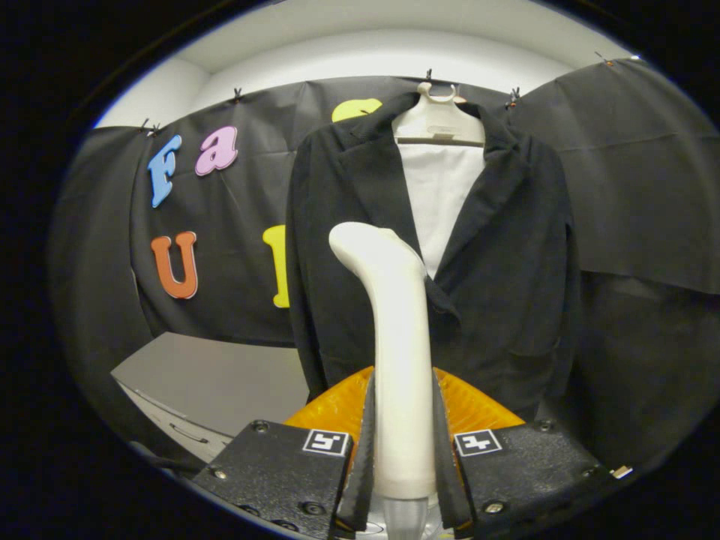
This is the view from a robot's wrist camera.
**Okay, the spot at (271, 145) versus the spot at (354, 287): which one's closer to the camera?**
spot at (354, 287)

**Checking: how far is the spot at (289, 332) from my camera right now? Measure in meters.**
0.830

**Has the spot at (559, 233) got more than 0.54 metres of space between it and the camera? True or false?**
False.

**Give me the depth of the spot at (232, 136). Measure in meters.**
0.671

**Would the spot at (269, 230) be more than 0.54 metres from the camera in this shot? True or false?**
True.

**depth from camera for the spot at (372, 158)
Measure in meters.**
0.258

